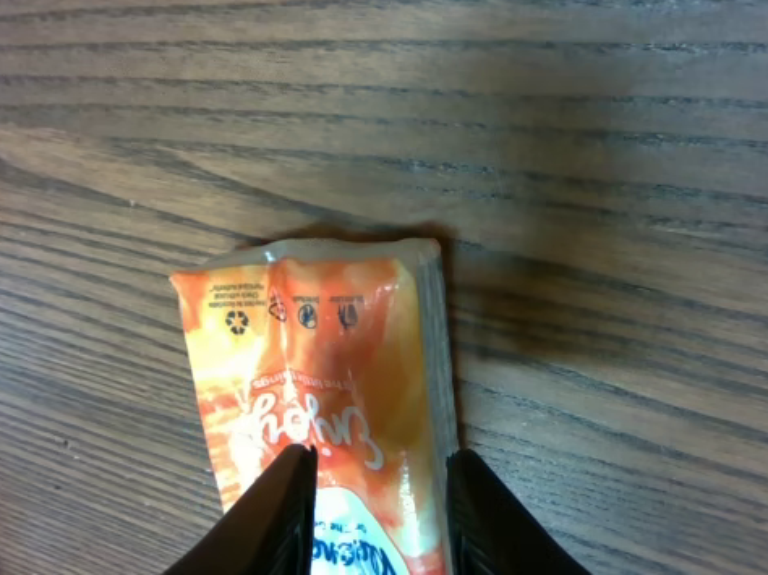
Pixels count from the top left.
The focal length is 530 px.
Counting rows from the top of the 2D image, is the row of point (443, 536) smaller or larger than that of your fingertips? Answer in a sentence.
The row number is larger for point (443, 536).
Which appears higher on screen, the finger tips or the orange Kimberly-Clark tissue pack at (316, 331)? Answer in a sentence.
In the 2D image, the orange Kimberly-Clark tissue pack at (316, 331) appears higher than the finger tips.
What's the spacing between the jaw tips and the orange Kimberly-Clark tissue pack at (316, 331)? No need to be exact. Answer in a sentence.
The straight-line distance between the gripper tips and the orange Kimberly-Clark tissue pack at (316, 331) is 3 cm.
